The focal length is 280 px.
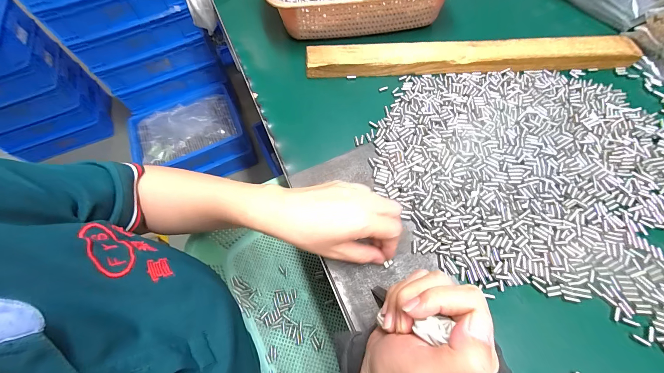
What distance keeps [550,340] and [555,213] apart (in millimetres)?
120

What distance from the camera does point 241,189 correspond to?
0.276 meters

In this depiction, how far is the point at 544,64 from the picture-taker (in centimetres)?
37.8

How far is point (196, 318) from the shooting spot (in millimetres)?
224

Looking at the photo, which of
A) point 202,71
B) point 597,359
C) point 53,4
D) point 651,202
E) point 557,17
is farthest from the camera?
point 202,71

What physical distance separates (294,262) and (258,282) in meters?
0.060

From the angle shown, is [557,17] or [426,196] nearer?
[426,196]

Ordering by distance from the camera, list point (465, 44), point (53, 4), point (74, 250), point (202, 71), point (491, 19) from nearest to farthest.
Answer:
point (74, 250), point (465, 44), point (491, 19), point (53, 4), point (202, 71)

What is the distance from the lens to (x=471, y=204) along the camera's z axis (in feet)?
0.946

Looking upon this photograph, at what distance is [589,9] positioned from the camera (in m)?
0.427

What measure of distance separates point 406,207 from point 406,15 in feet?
0.964

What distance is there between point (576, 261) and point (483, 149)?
142 mm

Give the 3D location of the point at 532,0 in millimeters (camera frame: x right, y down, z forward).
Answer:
(339, -314, 474)

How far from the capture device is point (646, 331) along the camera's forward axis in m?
0.239

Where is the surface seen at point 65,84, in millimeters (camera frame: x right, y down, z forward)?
(-991, -379, 1045)

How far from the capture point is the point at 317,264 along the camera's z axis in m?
0.420

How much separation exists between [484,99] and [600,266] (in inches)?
8.65

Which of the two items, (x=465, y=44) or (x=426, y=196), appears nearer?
(x=426, y=196)

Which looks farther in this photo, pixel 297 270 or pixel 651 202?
pixel 297 270

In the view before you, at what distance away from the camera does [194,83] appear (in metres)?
1.088

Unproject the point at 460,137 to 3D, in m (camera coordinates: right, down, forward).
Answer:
(0.155, -0.059, 0.338)

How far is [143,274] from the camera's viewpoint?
0.208 m

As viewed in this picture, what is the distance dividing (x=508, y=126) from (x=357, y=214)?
0.238 metres
